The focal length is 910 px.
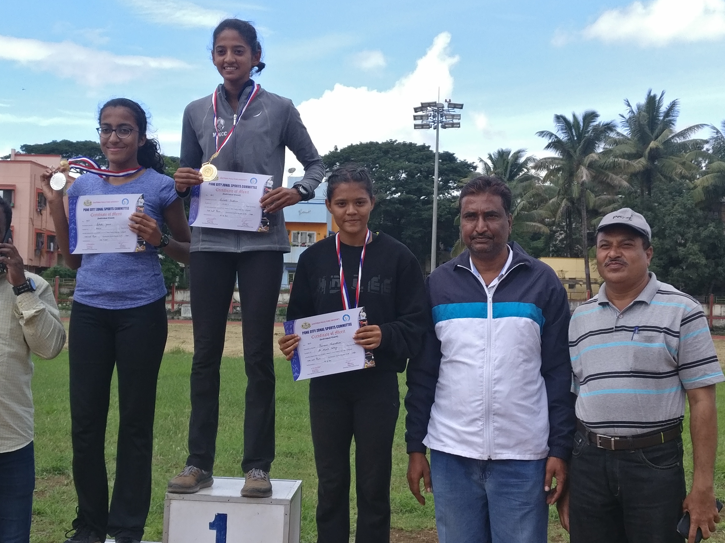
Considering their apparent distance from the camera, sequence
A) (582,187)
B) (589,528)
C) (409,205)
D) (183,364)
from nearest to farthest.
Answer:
(589,528)
(183,364)
(582,187)
(409,205)

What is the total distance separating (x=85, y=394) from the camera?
389 centimetres

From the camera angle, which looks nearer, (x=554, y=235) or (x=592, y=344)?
(x=592, y=344)

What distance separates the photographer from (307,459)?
9.01 meters

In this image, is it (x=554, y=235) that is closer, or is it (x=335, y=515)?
(x=335, y=515)

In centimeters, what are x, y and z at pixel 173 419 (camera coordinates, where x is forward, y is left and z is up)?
(1093, 232, -182)

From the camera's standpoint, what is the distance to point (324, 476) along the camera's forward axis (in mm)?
3763

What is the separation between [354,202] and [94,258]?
1189mm

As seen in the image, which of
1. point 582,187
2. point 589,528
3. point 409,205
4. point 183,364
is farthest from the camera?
point 409,205

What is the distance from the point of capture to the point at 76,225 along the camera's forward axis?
395cm

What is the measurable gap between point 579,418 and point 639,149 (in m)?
45.6

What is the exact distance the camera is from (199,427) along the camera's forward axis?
13.1 feet

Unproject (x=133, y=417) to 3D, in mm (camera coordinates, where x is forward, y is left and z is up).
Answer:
(3959, 1020, -651)

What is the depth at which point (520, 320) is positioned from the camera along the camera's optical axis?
11.9ft

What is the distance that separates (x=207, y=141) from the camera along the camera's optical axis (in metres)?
4.12

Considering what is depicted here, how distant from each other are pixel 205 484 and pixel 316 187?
1.46 metres

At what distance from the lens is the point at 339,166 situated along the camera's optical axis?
3.37 metres

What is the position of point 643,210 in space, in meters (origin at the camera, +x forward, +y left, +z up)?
(44.15, -13.22, 2.85)

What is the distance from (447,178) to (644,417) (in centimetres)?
5519

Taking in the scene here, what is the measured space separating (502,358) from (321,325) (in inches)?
28.8

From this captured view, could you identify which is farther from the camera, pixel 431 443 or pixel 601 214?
pixel 601 214

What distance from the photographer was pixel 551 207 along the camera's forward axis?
4682cm

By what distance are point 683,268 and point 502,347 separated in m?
40.6
